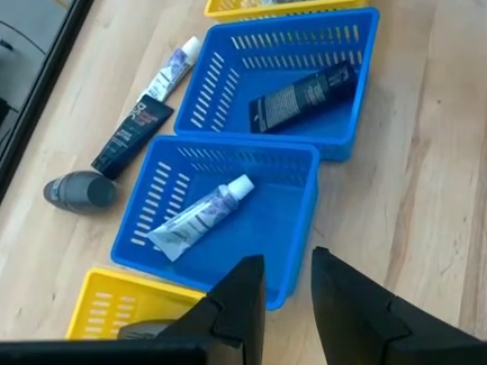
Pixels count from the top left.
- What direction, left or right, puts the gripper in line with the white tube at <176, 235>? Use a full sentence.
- Measured against the claw, the white tube at <176, 235> lies left.
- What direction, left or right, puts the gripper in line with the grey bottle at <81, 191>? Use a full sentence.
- Measured against the claw, the grey bottle at <81, 191> lies left.
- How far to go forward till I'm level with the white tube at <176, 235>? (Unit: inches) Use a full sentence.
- The axial distance from the jaws to the white tube at <176, 235> is 7.4 inches.
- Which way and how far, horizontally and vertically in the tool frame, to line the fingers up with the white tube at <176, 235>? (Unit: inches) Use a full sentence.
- The alignment correction needed for the white tube at <176, 235> in the gripper's own frame is 2.9 inches to the left and 3.2 inches down.
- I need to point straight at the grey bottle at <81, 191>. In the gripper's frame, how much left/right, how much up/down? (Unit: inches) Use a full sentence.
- The sideways and vertical offset from the gripper's axis to the grey bottle at <81, 191> is 7.0 inches to the left and 2.3 inches down.
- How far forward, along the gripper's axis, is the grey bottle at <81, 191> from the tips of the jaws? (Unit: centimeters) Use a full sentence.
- The forward distance from the fingertips along the gripper's axis to the grey bottle at <81, 191> is 24.1 centimeters.
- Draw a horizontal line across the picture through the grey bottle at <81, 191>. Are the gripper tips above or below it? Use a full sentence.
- The gripper tips appear below the grey bottle at <81, 191> in the picture.
